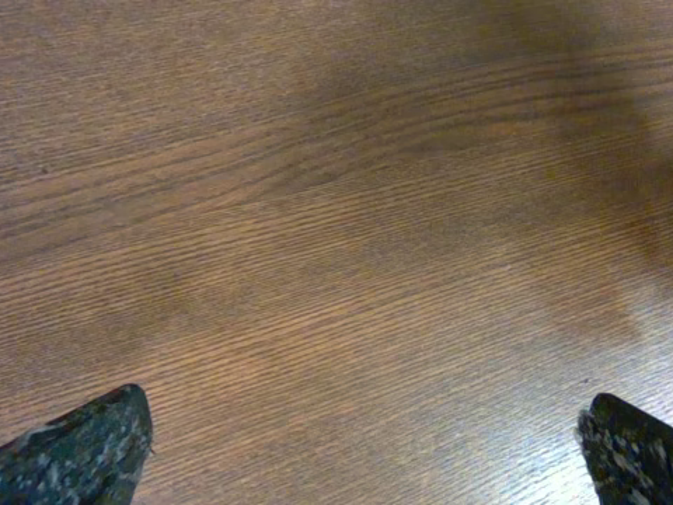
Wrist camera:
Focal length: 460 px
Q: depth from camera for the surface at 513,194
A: Approx. 0.231 metres.
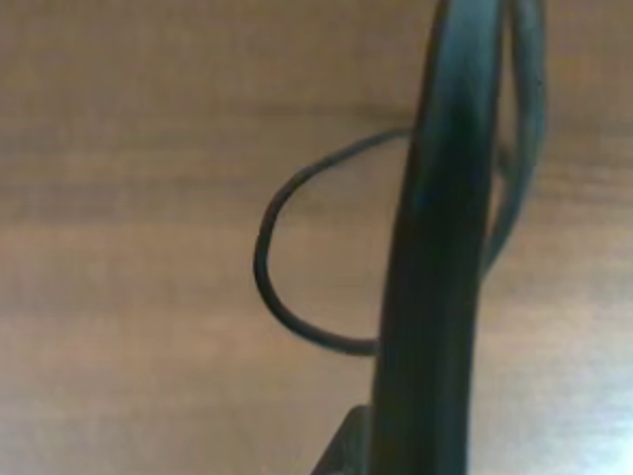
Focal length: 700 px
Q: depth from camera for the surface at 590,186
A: Approx. 0.396 metres.
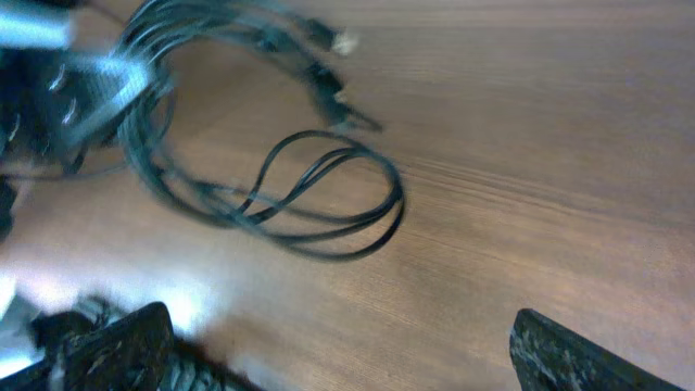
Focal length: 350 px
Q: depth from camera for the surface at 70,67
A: Approx. 0.213 metres.
